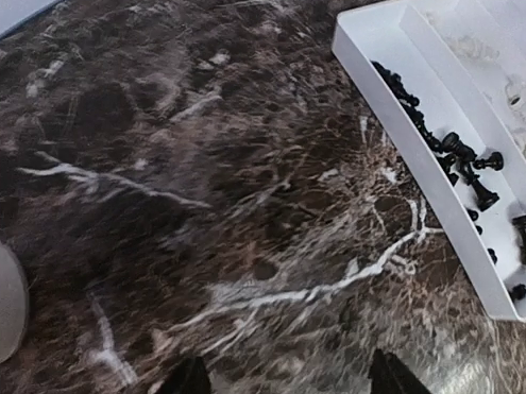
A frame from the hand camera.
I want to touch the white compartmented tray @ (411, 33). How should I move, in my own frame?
0.114 m right, 0.088 m up, 0.264 m forward
